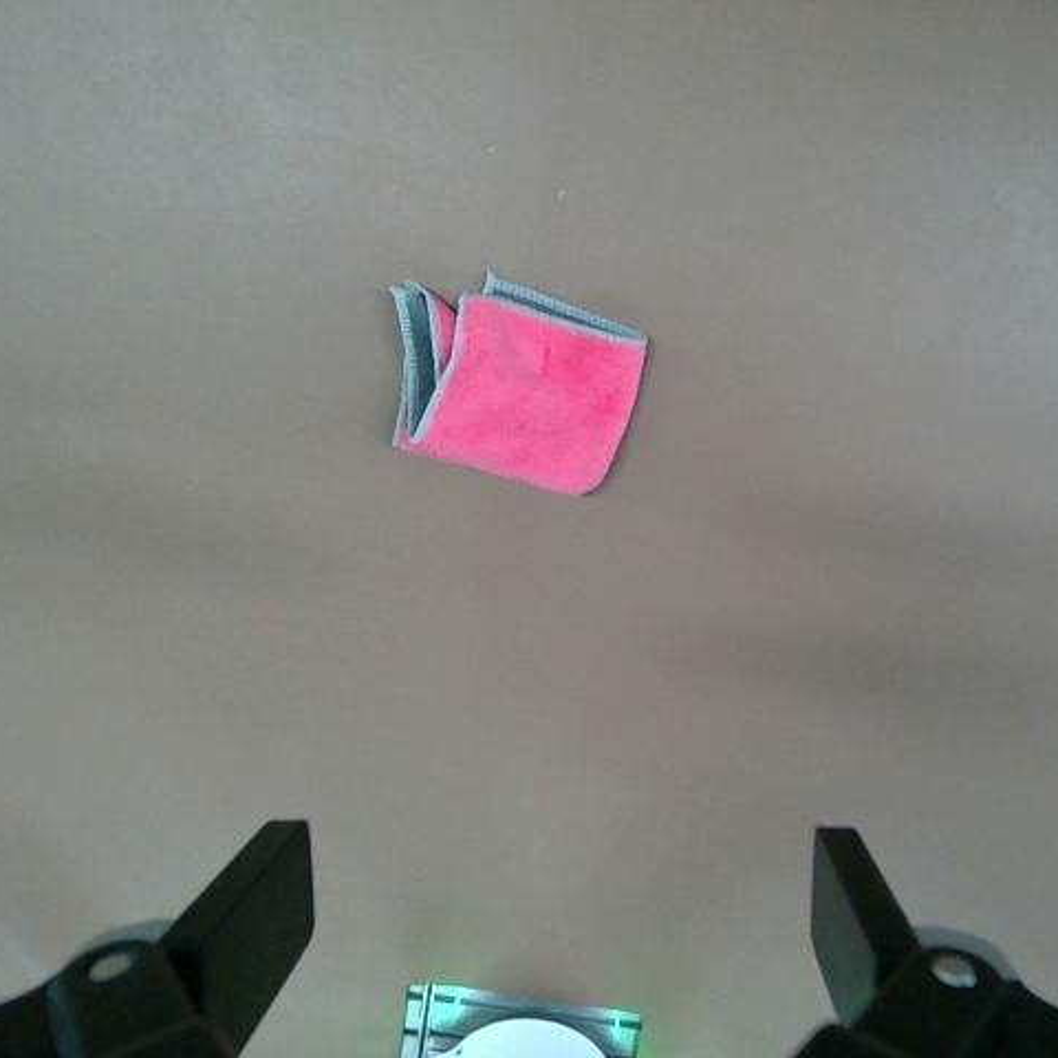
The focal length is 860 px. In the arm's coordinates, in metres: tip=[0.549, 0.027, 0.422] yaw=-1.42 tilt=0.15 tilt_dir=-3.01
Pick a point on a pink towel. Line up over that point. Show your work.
Pink towel: at (521, 384)
Going straight down, the gripper lands at: (605, 459)
Gap right in the picture: about -0.052 m
Gap up in the picture: about 0.050 m
Picture right, in the arm's axes = (cos(yaw), sin(yaw)) = (cos(-1.42), sin(-1.42)) = (0.150, -0.989)
Picture up, in the arm's axes = (-sin(yaw), cos(yaw)) = (0.989, 0.150)
Move = gap right * picture right + gap up * picture up = -0.052 * (0.150, -0.989) + 0.050 * (0.989, 0.150) = (0.042, 0.059) m
New position = tip + move = (0.549, 0.027) + (0.042, 0.059) = (0.591, 0.086) m
Length of the move = sqrt(0.042^2 + 0.059^2) = 0.072 m
Lined up before moving (within 0.02 m)? 0.072 >= 0.02, so no
